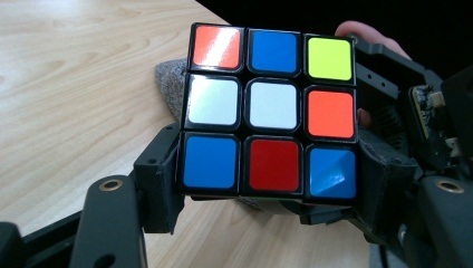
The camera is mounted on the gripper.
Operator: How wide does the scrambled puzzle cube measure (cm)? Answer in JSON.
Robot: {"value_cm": 6.2}
